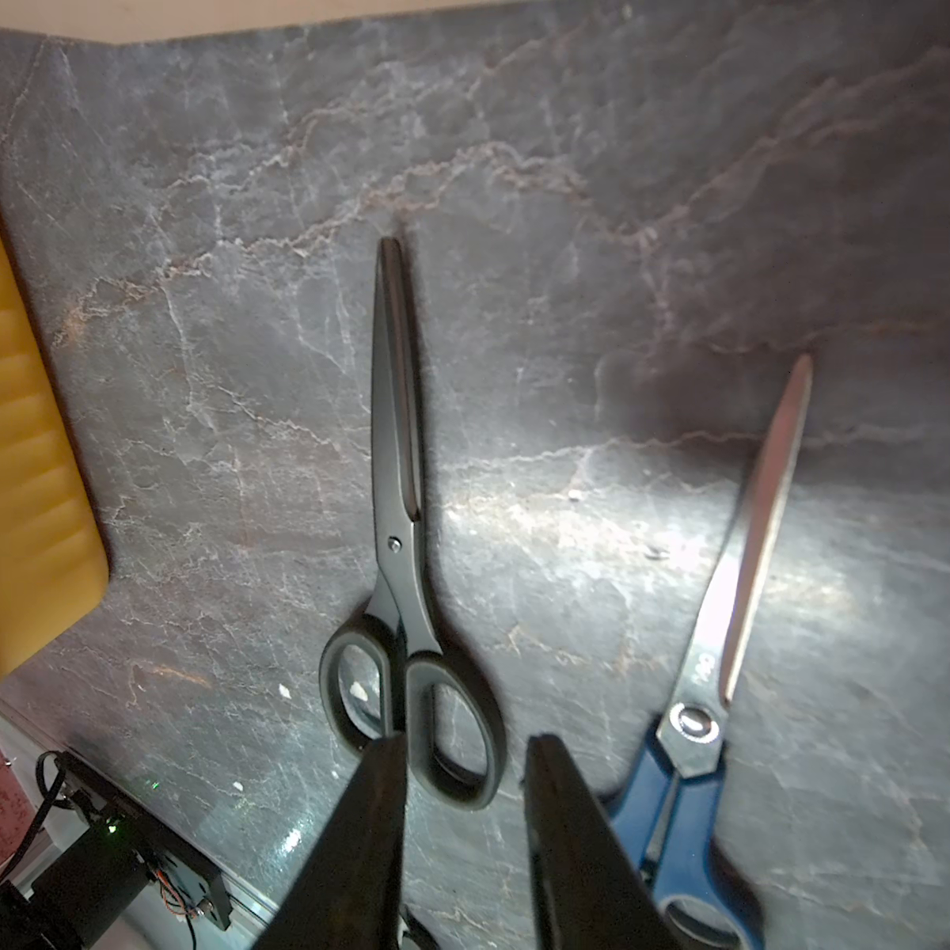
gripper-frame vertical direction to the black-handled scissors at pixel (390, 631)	Down
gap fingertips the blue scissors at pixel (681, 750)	2.7 inches
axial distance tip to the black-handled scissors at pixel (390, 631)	2.7 inches
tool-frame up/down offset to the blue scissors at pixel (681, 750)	Down by 1.2 inches
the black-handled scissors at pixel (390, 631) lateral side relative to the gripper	Left
